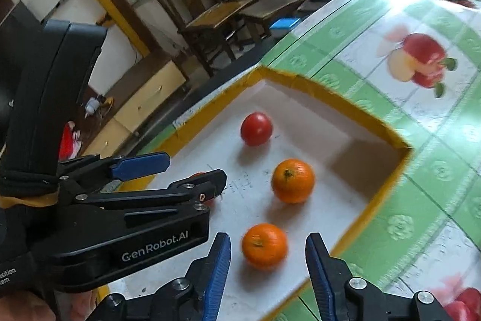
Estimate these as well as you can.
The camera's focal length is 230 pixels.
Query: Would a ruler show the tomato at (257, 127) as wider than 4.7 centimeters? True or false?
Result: false
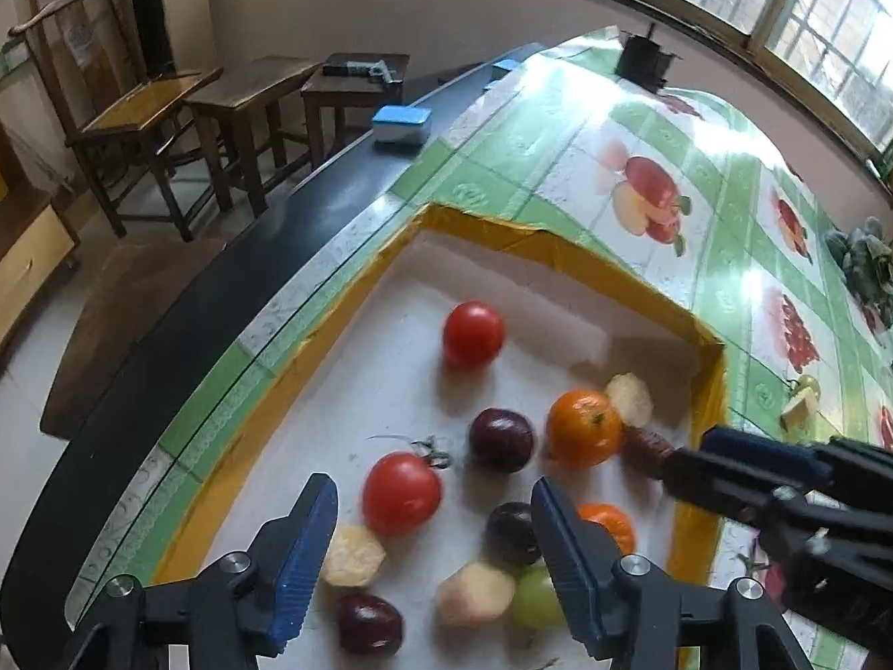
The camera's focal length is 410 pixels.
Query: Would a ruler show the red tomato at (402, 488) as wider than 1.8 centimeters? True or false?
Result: true
